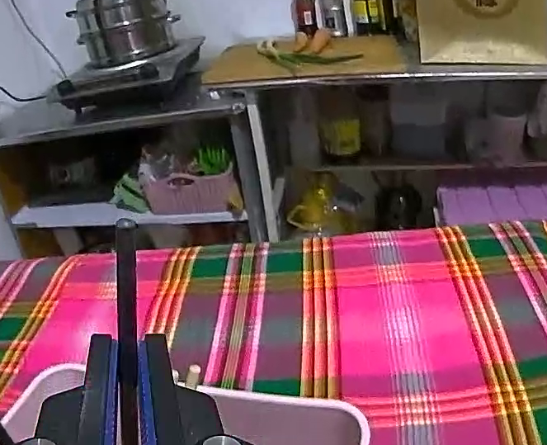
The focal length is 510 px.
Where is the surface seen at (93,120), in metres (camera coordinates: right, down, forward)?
(-0.403, -0.235, 1.090)

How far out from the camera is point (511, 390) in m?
0.331

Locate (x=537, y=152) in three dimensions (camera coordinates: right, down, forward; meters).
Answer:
(0.761, -0.187, 1.284)

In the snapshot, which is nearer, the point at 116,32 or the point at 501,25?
the point at 501,25

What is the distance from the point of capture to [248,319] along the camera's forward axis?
1.449 ft

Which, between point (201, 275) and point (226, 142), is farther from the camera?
point (226, 142)

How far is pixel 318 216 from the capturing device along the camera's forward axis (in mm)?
1369

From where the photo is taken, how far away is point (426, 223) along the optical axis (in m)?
1.450

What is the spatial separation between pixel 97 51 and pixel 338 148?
2.262 feet

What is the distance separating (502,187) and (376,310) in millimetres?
1040

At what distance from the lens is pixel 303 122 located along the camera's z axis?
1380mm

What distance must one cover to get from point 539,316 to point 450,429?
142mm

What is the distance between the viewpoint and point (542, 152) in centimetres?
127.7

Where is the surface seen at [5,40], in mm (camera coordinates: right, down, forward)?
(-747, -542, 1253)

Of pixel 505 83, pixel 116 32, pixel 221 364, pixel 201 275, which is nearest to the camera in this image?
pixel 221 364

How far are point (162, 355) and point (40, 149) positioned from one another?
1.368m

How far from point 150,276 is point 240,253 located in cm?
9.7

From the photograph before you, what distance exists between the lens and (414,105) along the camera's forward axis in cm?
132.3

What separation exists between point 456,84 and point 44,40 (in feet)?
4.188

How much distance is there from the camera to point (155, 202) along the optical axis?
3.942ft

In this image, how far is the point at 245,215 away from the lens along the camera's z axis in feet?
3.894

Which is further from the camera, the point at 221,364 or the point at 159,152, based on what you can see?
the point at 159,152

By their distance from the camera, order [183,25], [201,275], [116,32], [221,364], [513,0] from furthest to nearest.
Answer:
1. [183,25]
2. [116,32]
3. [513,0]
4. [201,275]
5. [221,364]
